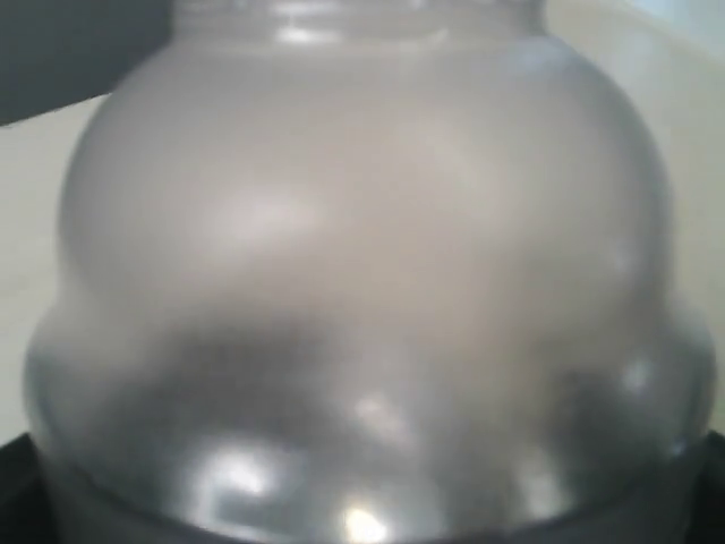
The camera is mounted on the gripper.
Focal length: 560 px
1. Pick the farther one: pixel x=19, y=374 or pixel x=637, y=33.
pixel x=637, y=33
2. Say which is more distant from the camera: pixel x=24, y=245 or pixel x=41, y=141.
pixel x=41, y=141
3. Pixel x=54, y=139 to pixel x=24, y=245, how far (centimeters)?
11.8
4. Distance to pixel x=651, y=51 exceeds distance to pixel x=54, y=139 by how much (centimeters)?
17.5
5. depth from camera for pixel x=51, y=278
Report lengths in centimeters.
36.9
6. I'm wondering how far pixel x=637, y=33 is from pixel x=51, y=278. Report lengths in centimeters.
64.6
7. For the log: distance between pixel x=651, y=51 and pixel x=19, y=374 (centimeters)?
67.9
